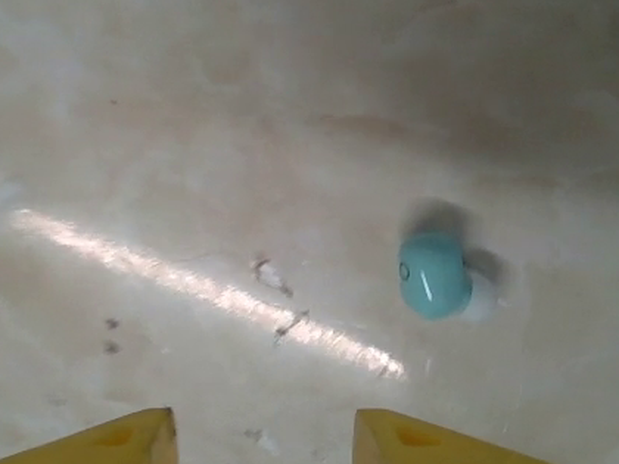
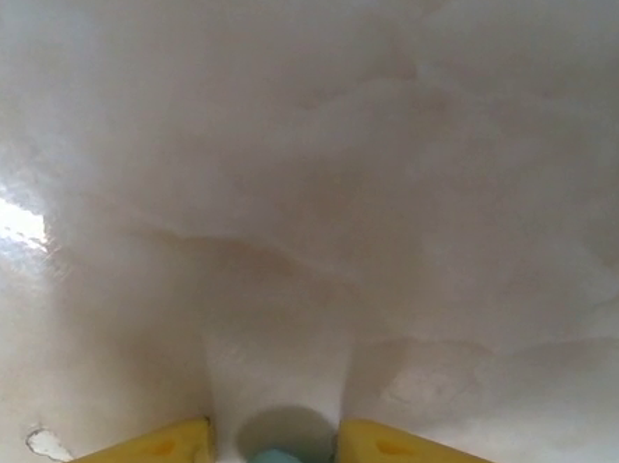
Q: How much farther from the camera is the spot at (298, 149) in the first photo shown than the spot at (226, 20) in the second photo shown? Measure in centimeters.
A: 8.2 centimeters
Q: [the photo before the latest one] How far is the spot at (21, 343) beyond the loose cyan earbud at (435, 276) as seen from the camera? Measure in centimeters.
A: 3.5 centimeters
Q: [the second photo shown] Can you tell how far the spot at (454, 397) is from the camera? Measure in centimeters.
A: 9.5 centimeters
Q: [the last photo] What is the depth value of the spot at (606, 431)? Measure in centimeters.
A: 10.6 centimeters
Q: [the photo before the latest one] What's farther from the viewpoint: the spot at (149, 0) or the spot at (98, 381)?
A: the spot at (98, 381)
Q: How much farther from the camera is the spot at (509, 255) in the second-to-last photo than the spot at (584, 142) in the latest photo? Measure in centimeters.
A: 7.0 centimeters
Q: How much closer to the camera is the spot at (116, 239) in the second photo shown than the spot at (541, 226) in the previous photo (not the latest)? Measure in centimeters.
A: 7.1 centimeters
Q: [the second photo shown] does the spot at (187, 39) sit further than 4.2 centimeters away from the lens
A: yes
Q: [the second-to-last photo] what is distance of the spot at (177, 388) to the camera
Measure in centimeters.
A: 17.2 centimeters
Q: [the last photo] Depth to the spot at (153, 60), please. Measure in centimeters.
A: 6.2 centimeters
